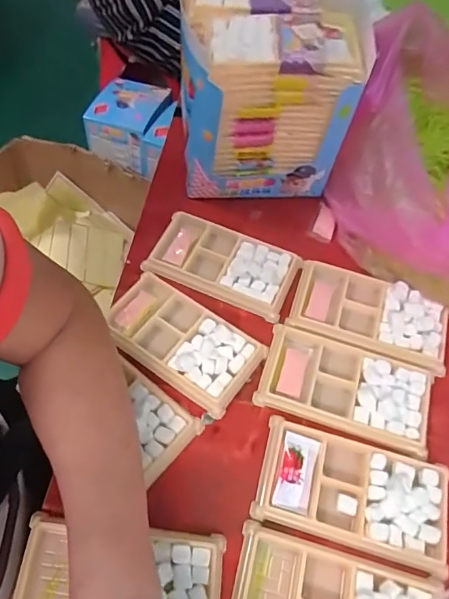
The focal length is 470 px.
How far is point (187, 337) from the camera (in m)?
0.401
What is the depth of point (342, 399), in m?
0.380
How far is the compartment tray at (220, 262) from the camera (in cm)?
45.3
